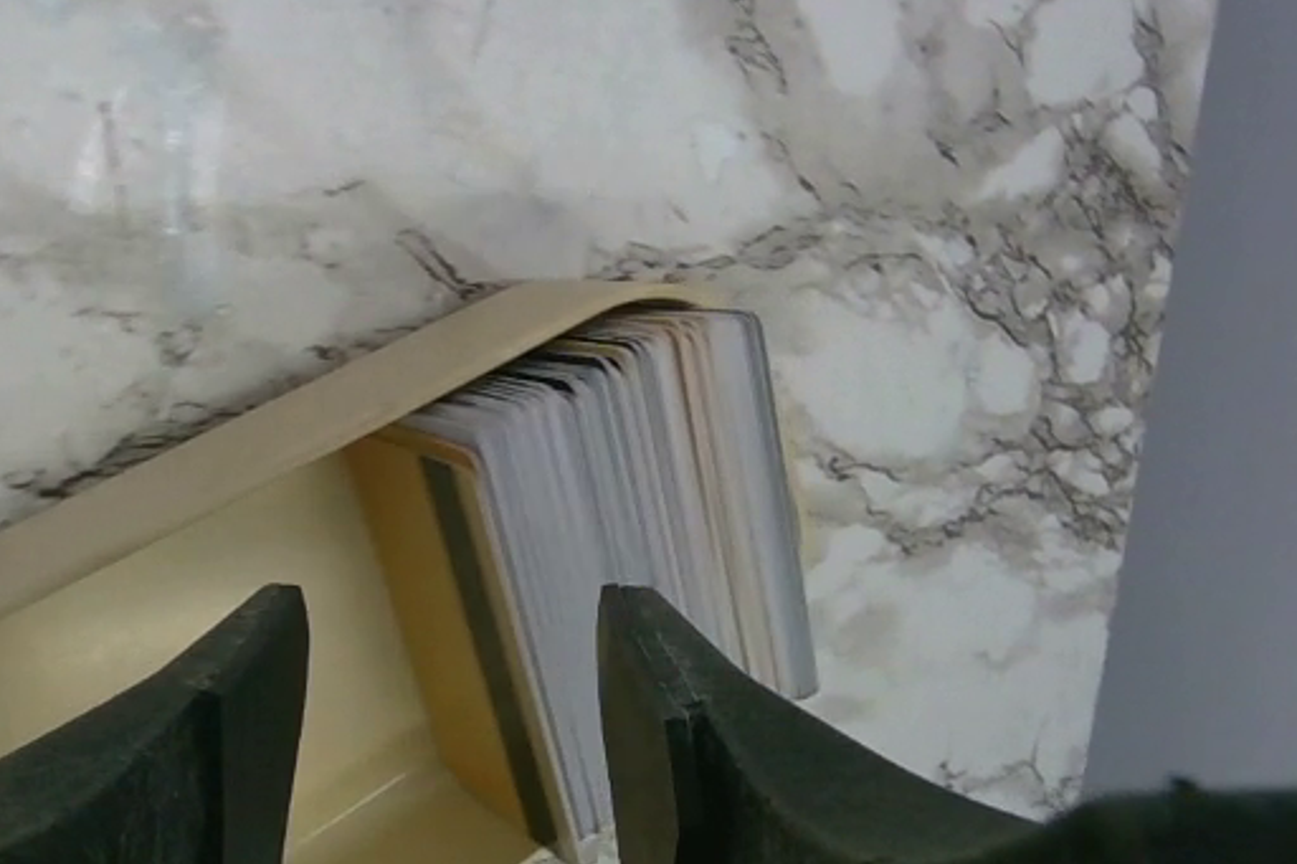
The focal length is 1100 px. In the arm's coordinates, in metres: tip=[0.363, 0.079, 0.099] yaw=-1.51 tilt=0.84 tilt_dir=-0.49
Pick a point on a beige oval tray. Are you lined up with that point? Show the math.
Beige oval tray: pixel (277, 533)
Where the gripper would land if lowered straight down: (260, 499)
Offset right in the image ≈ 0.004 m
Offset up in the image ≈ -0.007 m
Image right, in the arm's axes = (cos(yaw), sin(yaw)) = (cos(-1.51), sin(-1.51)) = (0.061, -0.998)
Image up, in the arm's axes = (-sin(yaw), cos(yaw)) = (0.998, 0.061)
Move = offset right × image right + offset up × image up = 0.004 × (0.061, -0.998) + (-0.007) × (0.998, 0.061) = (-0.007, -0.004) m
New position = tip + move = (0.363, 0.079) + (-0.007, -0.004) = (0.356, 0.075) m
Length of the move = √((-0.007)² + (-0.004)²) = 0.008 m
Lined up (within 0.02 m)? 0.008 < 0.02, so yes
